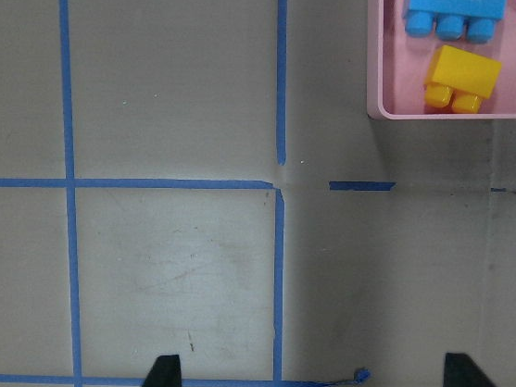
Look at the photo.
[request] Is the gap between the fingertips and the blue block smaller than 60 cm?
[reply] Yes.
